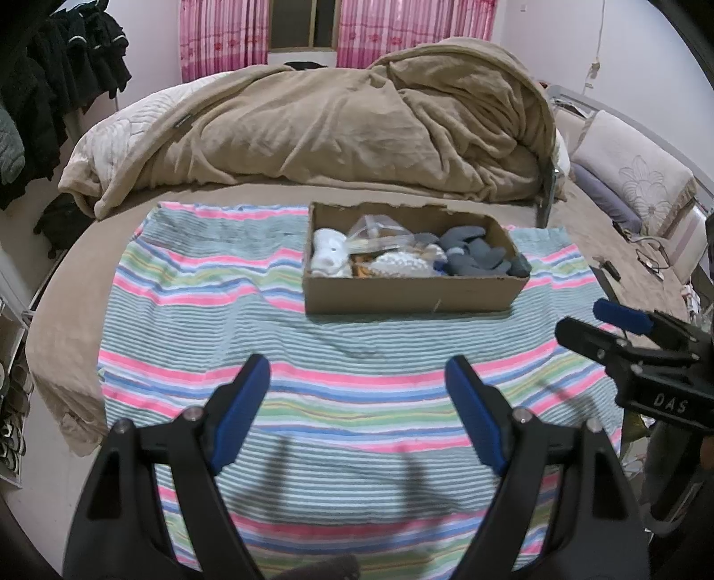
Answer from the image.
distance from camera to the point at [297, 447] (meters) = 0.17
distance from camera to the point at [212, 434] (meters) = 0.06
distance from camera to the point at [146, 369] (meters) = 0.23
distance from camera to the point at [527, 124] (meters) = 0.49
